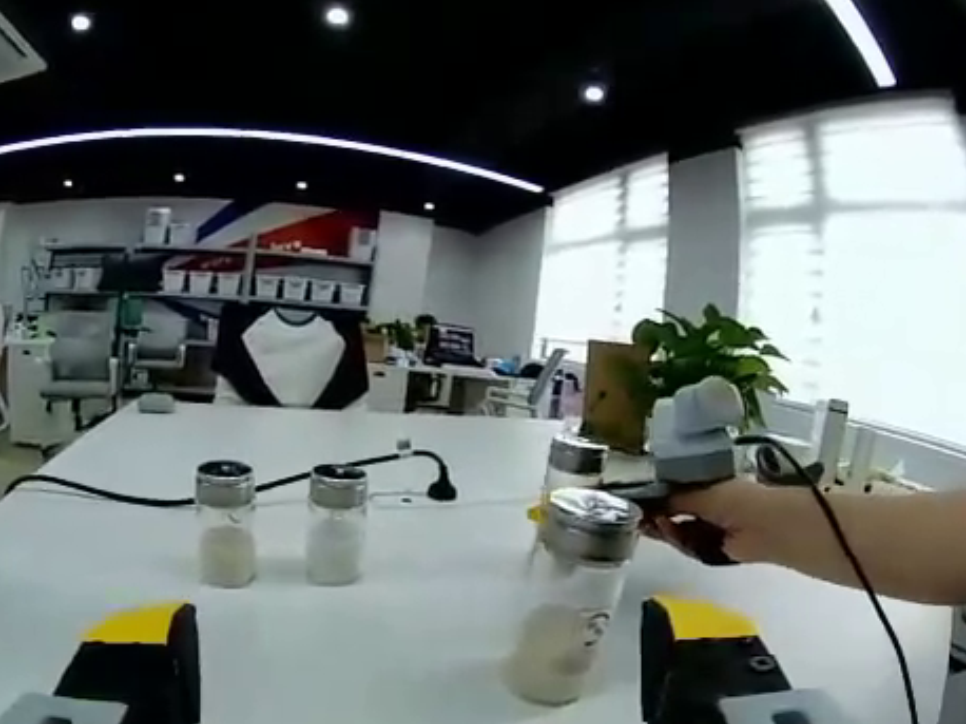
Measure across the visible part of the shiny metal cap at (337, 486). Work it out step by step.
Real size ≈ 4.0 cm
Endpoints: (311, 486), (365, 486)
Size in pixels = 365 - 311 = 54 px
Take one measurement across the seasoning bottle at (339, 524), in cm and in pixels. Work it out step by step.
Real size ≈ 4.1 cm
Endpoints: (309, 523), (364, 526)
Size in pixels = √((364 - 309)² + (526 - 523)²) = 55 px
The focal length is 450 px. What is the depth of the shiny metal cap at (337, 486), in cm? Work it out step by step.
Distance = focal length × real size / size in pixels = 450 × 4.0 / 54 = 33.3 cm
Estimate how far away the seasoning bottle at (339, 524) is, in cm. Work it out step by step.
Distance = focal length × real size / size in pixels = 450 × 4.1 / 55 = 33.5 cm
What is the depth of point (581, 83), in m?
2.221
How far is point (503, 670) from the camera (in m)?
0.241
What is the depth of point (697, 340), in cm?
82.5
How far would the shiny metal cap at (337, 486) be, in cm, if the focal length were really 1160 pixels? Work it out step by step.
Distance = focal length × real size / size in pixels = 1160 × 4.0 / 54 = 85.9 cm
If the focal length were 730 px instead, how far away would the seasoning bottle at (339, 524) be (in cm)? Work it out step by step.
Distance = focal length × real size / size in pixels = 730 × 4.1 / 55 = 54.4 cm
